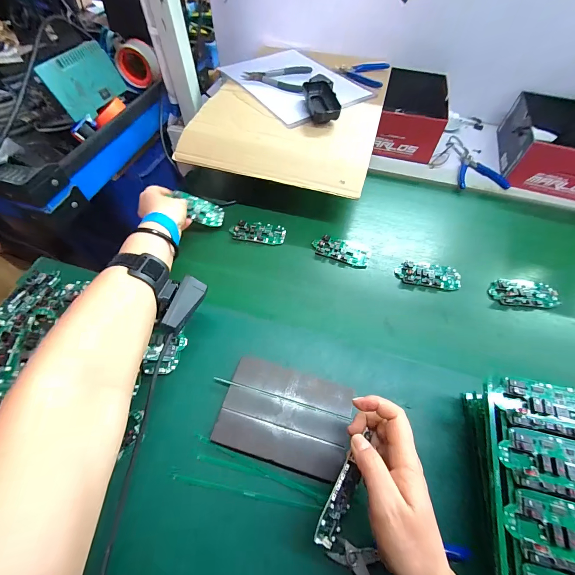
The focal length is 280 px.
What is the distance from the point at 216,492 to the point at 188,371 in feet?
0.448

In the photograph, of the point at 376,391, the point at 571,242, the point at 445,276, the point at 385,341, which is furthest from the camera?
the point at 571,242

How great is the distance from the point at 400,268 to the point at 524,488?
0.978 ft

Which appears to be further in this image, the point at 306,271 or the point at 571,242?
the point at 571,242

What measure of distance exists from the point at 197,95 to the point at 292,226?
1.206 ft

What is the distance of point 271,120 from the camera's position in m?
0.507

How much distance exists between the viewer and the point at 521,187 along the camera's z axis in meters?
0.564

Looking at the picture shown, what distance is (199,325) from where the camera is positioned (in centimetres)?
39.3

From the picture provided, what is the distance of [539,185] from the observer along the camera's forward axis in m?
0.543

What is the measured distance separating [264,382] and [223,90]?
559mm

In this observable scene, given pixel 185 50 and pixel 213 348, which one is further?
pixel 185 50

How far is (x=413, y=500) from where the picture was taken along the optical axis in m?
0.211

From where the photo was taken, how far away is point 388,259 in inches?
18.52

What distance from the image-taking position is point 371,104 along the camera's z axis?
21.22 inches

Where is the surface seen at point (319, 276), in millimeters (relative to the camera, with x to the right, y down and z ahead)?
(52, -18, 452)

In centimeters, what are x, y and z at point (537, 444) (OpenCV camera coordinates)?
(22.4, 14.0, 24.9)

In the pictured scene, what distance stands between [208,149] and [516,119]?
25.03 inches

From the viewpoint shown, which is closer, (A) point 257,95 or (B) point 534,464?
(B) point 534,464

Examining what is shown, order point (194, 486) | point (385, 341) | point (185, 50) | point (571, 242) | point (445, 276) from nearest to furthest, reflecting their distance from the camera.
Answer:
point (194, 486)
point (385, 341)
point (445, 276)
point (185, 50)
point (571, 242)

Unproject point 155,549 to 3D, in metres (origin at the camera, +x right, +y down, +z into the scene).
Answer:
(-0.124, 0.245, 0.260)

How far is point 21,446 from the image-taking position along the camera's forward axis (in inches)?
6.67

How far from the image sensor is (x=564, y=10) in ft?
2.373

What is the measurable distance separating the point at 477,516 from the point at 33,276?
0.649m
